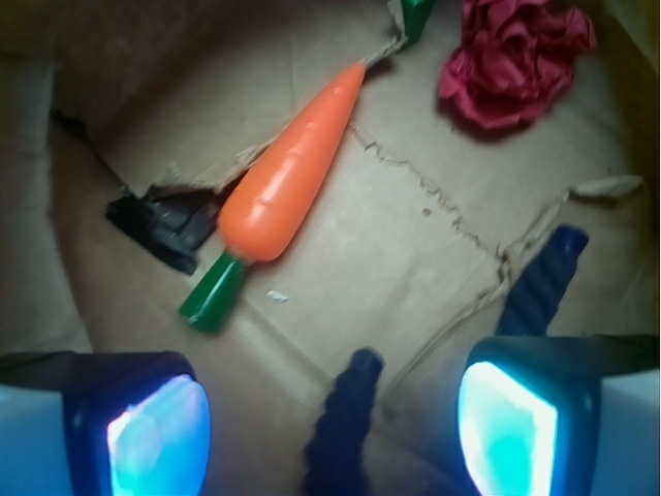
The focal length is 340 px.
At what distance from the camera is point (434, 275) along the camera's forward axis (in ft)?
0.468

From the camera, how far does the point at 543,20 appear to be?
12.0 cm

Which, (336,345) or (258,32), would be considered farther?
(258,32)

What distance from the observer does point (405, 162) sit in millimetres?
151

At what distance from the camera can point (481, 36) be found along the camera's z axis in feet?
0.415

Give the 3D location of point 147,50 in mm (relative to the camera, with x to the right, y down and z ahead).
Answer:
(-86, -104, 167)

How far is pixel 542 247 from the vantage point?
139 millimetres

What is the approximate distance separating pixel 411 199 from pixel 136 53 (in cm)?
15.5

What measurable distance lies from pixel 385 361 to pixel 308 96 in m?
0.123

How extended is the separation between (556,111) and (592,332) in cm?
10.1

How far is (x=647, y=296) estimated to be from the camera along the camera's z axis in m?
0.130

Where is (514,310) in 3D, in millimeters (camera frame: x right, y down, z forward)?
(80, 23, 132)

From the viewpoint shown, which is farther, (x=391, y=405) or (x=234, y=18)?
(x=234, y=18)

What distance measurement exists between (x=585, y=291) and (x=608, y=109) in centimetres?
8.7

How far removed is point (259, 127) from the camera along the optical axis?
0.517 feet

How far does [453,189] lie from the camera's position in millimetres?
148

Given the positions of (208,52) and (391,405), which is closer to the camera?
(391,405)
